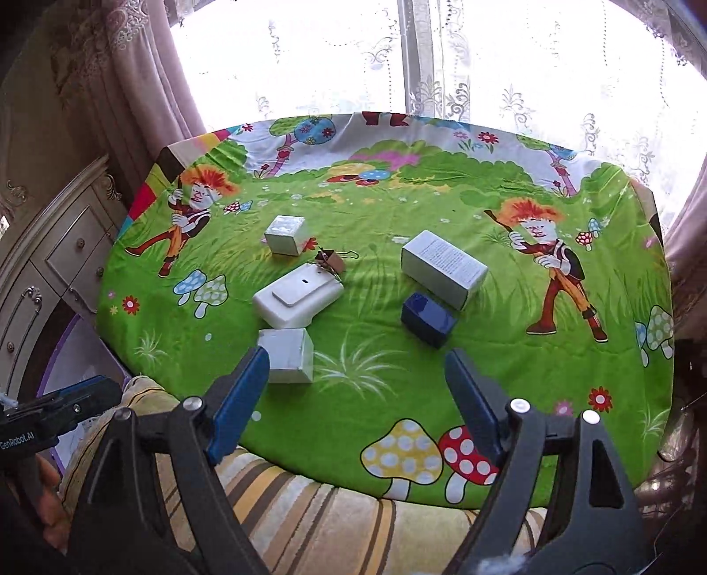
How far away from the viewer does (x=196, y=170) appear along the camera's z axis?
1.512 ft

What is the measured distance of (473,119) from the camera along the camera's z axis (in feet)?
1.651

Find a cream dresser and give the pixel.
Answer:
(52,266)

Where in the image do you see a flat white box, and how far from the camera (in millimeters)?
(298, 297), 267 millimeters

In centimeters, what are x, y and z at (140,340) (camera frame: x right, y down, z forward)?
(-29.3, 8.8, 27.1)

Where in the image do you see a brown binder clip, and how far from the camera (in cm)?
(331, 261), 29.7 cm

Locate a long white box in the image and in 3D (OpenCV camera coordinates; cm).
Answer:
(444,267), at (8.4, -0.8, 25.6)

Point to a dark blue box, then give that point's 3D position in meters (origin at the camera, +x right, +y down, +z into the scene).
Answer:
(427, 320), at (0.061, 0.039, 0.231)

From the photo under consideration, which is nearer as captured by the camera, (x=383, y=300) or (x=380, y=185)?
(x=383, y=300)

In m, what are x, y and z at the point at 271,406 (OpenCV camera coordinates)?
(-0.079, 0.119, 0.218)

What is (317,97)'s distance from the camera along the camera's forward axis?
0.599 m

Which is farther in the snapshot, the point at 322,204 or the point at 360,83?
the point at 360,83

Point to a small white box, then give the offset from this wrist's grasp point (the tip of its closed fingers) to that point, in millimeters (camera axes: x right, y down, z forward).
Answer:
(285, 234), offset (-90, -87, 194)

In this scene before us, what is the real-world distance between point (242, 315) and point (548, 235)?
0.425 metres

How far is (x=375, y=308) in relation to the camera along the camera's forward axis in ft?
0.913

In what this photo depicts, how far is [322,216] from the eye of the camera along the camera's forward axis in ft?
1.299

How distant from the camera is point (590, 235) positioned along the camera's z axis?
30.0cm

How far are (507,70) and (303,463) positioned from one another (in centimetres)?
73.8

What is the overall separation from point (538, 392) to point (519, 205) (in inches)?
11.97

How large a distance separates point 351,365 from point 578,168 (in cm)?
54.2

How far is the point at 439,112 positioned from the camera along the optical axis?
522 mm

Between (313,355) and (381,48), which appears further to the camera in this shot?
(381,48)

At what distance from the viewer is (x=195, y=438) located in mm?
55
